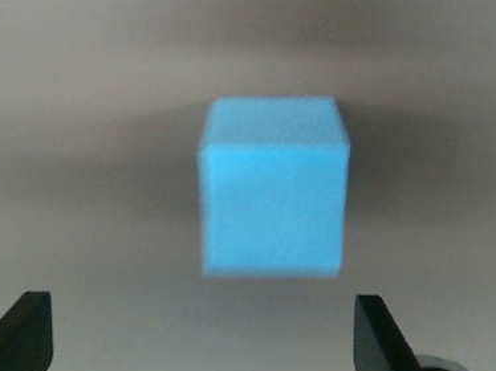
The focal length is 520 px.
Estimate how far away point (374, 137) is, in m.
0.27
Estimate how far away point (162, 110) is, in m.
0.27
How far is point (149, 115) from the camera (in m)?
0.27
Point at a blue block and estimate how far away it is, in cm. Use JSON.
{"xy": [273, 154], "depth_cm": 19.8}
